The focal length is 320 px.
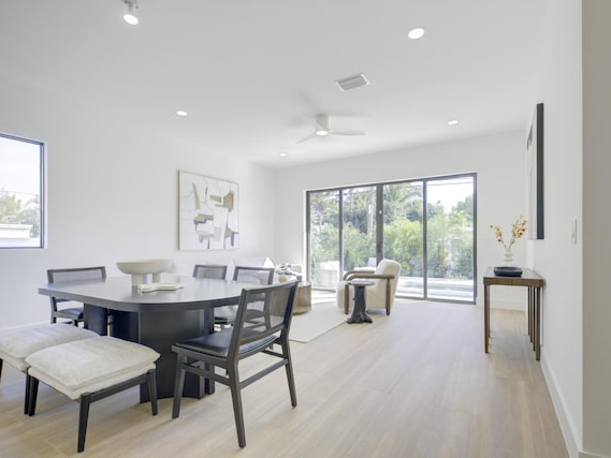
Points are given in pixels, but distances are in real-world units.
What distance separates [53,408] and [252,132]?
4.08m

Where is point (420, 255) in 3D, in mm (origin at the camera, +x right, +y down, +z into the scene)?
(2130, 497, 5767)

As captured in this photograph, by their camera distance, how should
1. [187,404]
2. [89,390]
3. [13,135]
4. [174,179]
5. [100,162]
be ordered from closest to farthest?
[89,390] → [187,404] → [13,135] → [100,162] → [174,179]

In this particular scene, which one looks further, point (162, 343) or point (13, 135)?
point (13, 135)

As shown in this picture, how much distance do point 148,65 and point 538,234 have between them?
394cm

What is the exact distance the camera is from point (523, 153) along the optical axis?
4863mm

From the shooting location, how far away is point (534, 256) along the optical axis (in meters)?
3.57

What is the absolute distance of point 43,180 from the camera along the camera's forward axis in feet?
12.7

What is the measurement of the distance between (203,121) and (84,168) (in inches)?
64.9

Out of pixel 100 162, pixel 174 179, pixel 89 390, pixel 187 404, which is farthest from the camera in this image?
pixel 174 179

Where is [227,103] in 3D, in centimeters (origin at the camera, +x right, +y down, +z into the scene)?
(-98, -158, 400)

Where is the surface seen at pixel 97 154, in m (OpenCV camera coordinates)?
(-2.78, -0.99, 4.32)

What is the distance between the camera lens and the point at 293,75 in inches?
129

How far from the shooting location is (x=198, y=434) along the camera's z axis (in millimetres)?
1807

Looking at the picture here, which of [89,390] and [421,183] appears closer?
[89,390]

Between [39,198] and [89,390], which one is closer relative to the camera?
[89,390]

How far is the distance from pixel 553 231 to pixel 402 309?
3.12 meters

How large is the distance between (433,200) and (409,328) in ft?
8.90

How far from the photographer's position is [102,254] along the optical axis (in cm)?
433

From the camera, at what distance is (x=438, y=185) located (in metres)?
5.65

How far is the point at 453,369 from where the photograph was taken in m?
2.66

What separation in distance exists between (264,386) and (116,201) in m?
3.53

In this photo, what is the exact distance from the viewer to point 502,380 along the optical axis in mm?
2433
